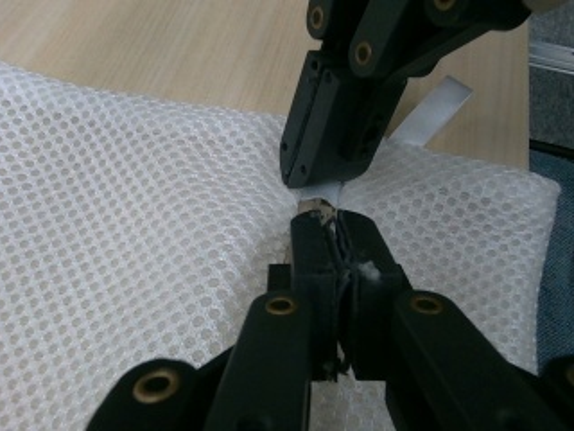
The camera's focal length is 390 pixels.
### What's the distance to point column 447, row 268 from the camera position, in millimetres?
113

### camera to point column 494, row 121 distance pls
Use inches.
5.7

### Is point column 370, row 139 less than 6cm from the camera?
no

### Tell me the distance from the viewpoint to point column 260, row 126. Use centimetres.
13.7

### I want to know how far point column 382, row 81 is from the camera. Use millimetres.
95

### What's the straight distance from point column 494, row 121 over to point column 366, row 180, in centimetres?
6.0

